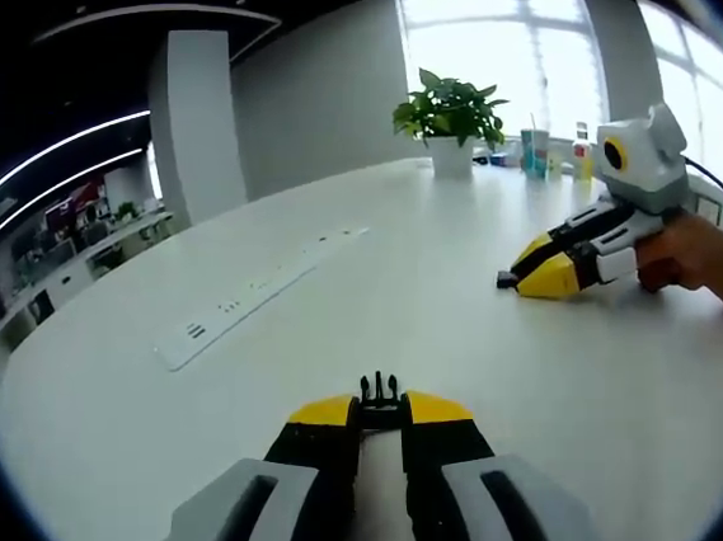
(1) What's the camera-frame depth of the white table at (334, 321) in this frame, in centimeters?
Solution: 19.1 centimeters, roughly.
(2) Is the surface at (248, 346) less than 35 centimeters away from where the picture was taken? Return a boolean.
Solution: true
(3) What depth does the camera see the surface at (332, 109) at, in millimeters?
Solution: It's roughly 2333 millimeters from the lens.
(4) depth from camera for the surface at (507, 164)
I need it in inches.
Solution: 38.0 inches from the camera.
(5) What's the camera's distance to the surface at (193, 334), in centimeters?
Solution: 19.7 centimeters from the camera.
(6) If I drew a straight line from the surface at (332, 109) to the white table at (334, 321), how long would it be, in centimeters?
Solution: Roughly 270.8 centimeters in a straight line.
